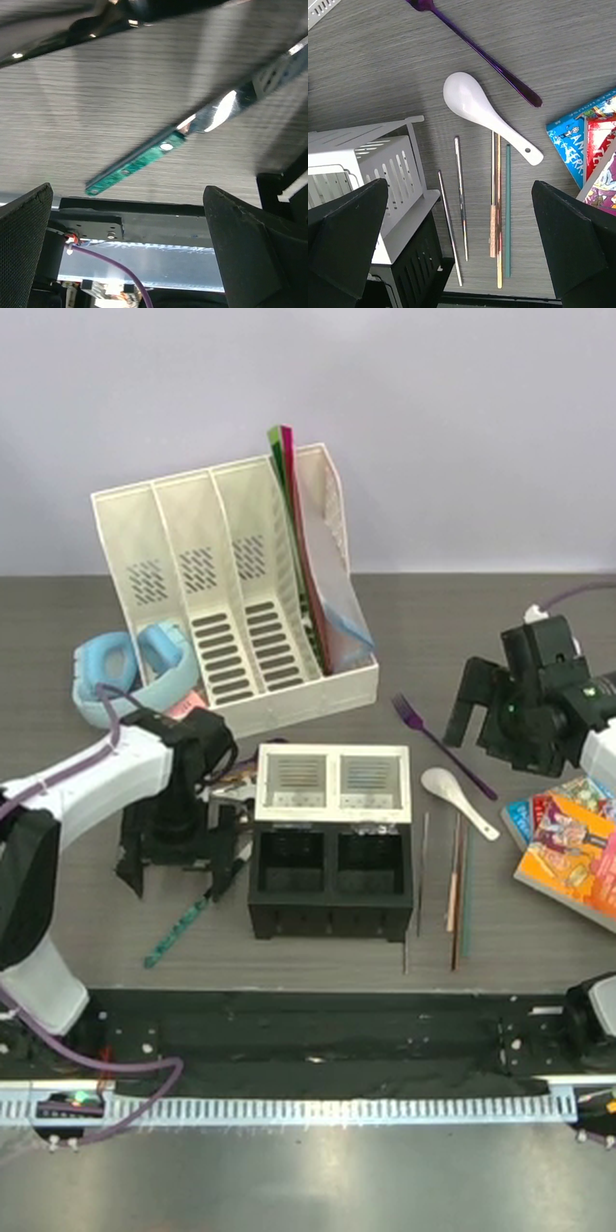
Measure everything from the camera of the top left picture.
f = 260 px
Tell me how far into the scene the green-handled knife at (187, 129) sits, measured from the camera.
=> 15.9cm.
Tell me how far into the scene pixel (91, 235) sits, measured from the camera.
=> 31.9cm.
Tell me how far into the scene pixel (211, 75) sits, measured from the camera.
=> 12.7cm.
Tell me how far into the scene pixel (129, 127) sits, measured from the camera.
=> 16.1cm.
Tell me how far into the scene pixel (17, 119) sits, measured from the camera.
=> 15.8cm.
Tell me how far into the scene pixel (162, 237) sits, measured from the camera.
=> 33.3cm.
